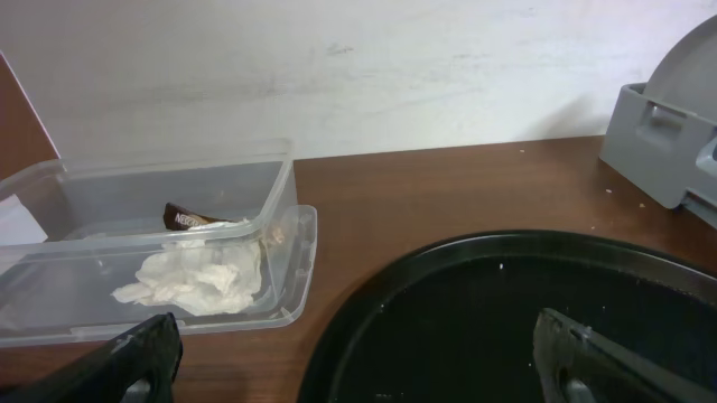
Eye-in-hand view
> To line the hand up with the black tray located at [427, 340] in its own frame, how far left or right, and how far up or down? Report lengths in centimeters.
Go 5.4 centimeters right and 15.2 centimeters down.
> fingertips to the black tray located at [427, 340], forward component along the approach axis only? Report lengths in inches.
Still 5.5 inches.
